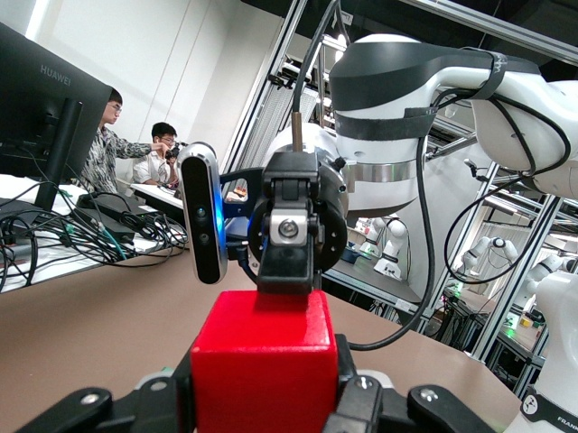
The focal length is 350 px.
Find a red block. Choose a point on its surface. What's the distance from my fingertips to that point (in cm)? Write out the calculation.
Where the fingertips would meet: at (269, 352), depth ≈ 16.4 cm
Red block: at (264, 351), depth ≈ 11.5 cm
Forward = object depth - fingertip depth = 11.5 - 16.4 = -4.9 cm
Right of the fingertips ≈ 0.1 cm
Down from the fingertips ≈ -1.9 cm
Straight-line distance = √(forward² + right² + down²) = √((-4.9)² + 0.1² + (-1.9)²) = 5.3 cm
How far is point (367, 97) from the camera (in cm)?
34.1
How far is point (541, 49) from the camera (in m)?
1.349
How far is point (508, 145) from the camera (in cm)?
44.5
